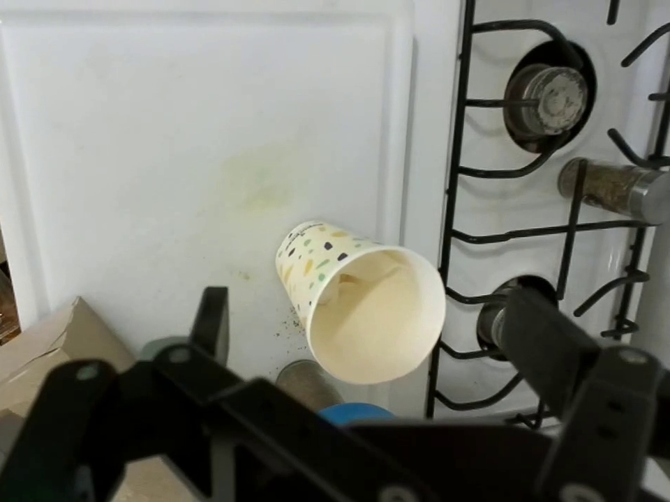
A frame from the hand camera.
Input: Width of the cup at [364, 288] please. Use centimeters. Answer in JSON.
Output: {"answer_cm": 10.2}
